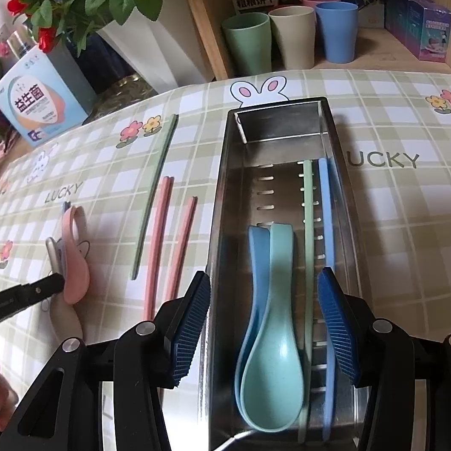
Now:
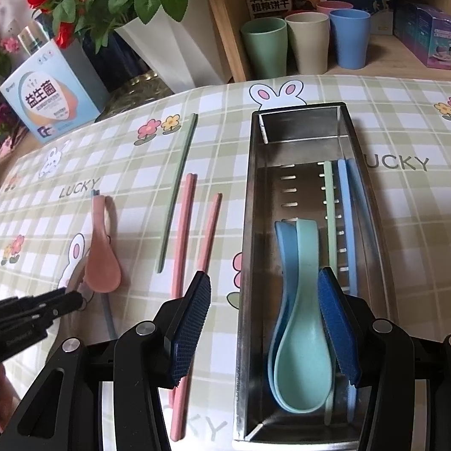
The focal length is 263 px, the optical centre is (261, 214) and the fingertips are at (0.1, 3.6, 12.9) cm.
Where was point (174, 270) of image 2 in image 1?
[148, 276]
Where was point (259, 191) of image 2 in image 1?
[232, 193]
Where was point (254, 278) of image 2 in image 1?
[221, 288]
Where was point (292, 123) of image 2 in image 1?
[271, 121]
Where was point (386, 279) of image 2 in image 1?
[363, 289]
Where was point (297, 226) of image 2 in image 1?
[271, 231]
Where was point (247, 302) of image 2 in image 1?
[212, 314]
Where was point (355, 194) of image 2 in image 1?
[336, 195]
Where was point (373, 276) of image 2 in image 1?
[352, 285]
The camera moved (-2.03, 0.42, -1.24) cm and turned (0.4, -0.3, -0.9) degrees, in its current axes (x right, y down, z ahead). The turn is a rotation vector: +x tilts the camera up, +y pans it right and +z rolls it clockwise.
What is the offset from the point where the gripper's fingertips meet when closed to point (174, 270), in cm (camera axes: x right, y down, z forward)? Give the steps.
Same point in image 1: (148, 276)
Lens distortion: too large to triangulate
Estimated depth ≈ 21.8 cm
Right of the camera ≈ -7.6 cm
Down from the camera ≈ 4.9 cm
From the fingertips = (right, down, depth) - fingertips = (-7.6, 4.9, 21.8) - (0.1, 3.6, 12.9) = (-7.7, 1.3, 8.9) cm
Is that point where the fingertips would close? no
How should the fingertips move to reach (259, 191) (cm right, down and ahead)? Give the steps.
Same point in image 1: (232, 193)
Lens distortion: small
Without the rotation = (232, 193) rotated by (-0.4, 0.3, 0.9) degrees = (234, 194)
Parallax in x = 234 - 259 = -25 px
Pixels from centre = 234 - 261 = -27 px
Depth = (focal length × move right - pixels from centre × move ahead) / parallax = (263 × (-2.03) - (-27) × (-1.24)) / (-25) = (-533.89 - 33.48) / (-25) = -567.37 / (-25) = 22.7 cm
Right of the camera = (x - centre x) × depth / focal length = (259 - 261) × 22.7 / 263 = -0.2 cm
Down from the camera = (y - centre y) × depth / focal length = (191 - 214) × 22.7 / 263 = -2.0 cm
From the fingertips = (right, down, depth) - fingertips = (-0.2, -2.0, 22.7) - (0.1, 3.6, 12.9) = (-0.3, -5.6, 9.8) cm
Is that point where the fingertips would close? no
